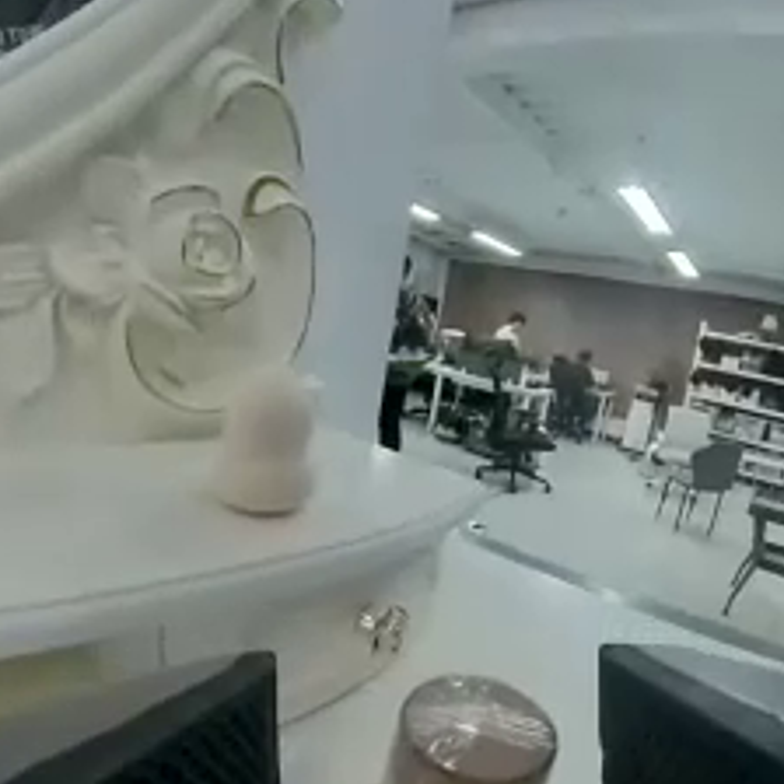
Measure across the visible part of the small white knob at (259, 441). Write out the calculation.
Real size ~ 3.5 cm
Edges: (221, 440), (308, 444)
Size in pixels = sqrt((308 - 221)**2 + (444 - 440)**2) = 87 px
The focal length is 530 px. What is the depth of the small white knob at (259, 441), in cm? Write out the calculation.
Depth = focal length * real size / size in pixels = 530 * 3.5 / 87 = 21.3 cm
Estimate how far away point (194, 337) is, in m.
0.239
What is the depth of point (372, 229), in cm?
36.1
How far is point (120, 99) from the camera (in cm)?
18.0
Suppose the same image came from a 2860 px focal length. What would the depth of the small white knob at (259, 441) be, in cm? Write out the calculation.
Depth = focal length * real size / size in pixels = 2860 * 3.5 / 87 = 115.1 cm
